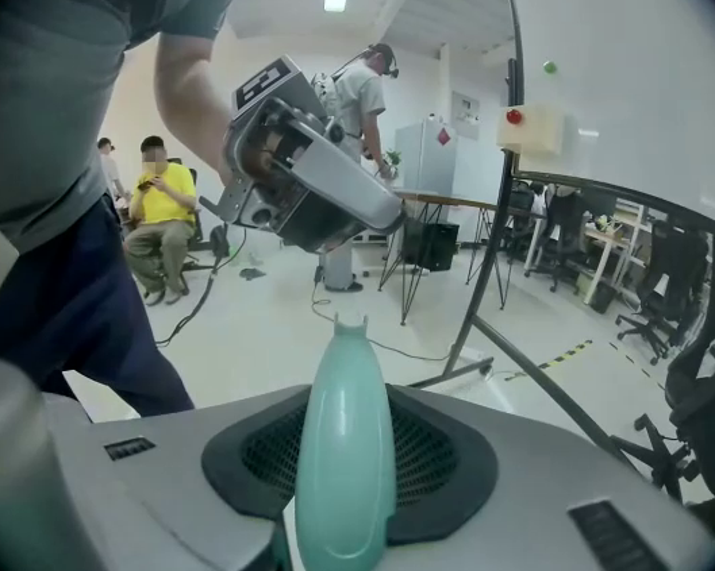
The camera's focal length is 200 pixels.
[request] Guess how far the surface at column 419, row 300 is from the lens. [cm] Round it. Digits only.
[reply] 176
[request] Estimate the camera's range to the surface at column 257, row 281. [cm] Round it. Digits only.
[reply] 199
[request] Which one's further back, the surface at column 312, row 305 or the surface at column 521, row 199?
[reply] surface at column 521, row 199
